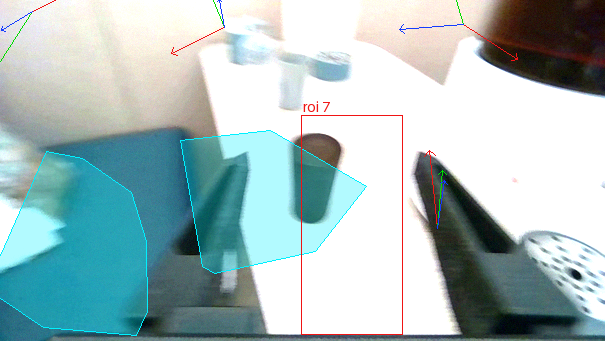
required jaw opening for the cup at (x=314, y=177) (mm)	56
